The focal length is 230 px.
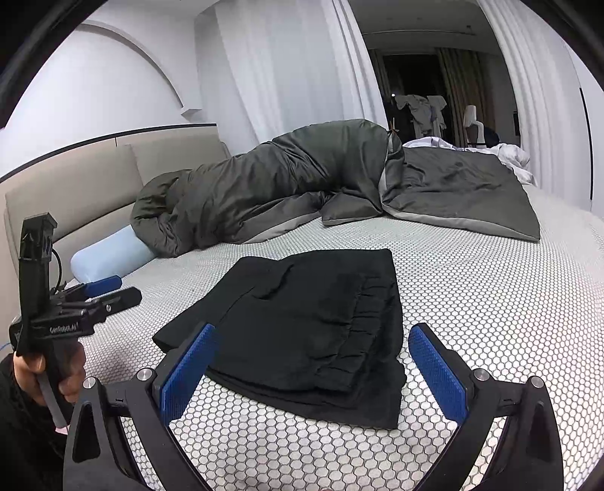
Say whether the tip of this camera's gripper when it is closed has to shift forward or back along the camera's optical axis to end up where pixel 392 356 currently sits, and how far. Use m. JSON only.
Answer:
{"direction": "forward", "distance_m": 0.089}

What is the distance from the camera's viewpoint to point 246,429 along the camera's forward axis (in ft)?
0.570

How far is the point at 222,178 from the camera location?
75.6 centimetres

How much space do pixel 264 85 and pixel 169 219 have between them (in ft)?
5.854

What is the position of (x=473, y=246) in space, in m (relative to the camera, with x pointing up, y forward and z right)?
(0.020, 0.372, 0.325)

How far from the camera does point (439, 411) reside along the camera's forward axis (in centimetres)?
14.6

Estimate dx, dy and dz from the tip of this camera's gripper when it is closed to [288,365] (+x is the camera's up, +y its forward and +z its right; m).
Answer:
(-0.083, 0.105, -0.024)

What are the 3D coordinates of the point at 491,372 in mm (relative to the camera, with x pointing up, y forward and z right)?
(-116, 155, 183)

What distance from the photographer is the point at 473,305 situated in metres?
0.248

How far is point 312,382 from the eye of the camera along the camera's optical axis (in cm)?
20.7

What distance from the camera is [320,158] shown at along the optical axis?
0.740 m

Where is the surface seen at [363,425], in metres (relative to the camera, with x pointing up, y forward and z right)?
(-0.142, 0.153, 0.046)

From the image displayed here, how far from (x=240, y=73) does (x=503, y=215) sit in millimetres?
2523

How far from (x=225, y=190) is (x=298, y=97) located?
1.627 metres

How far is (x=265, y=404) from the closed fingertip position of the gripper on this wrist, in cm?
14.4

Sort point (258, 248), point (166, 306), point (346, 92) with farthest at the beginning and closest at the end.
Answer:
1. point (346, 92)
2. point (258, 248)
3. point (166, 306)

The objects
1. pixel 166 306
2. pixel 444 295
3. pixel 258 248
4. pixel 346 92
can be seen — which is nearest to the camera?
pixel 444 295

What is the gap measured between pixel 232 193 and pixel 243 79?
1930 millimetres

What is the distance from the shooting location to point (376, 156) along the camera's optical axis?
0.676 meters

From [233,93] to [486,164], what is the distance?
2423 millimetres

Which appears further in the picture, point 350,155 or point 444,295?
point 350,155

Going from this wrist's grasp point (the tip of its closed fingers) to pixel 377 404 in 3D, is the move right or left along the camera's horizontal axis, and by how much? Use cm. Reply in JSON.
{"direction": "right", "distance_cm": 6.1}

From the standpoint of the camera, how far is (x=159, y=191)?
0.904 metres

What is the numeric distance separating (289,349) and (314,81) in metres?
2.202

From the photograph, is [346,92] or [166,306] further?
[346,92]

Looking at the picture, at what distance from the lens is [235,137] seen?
7.081 ft
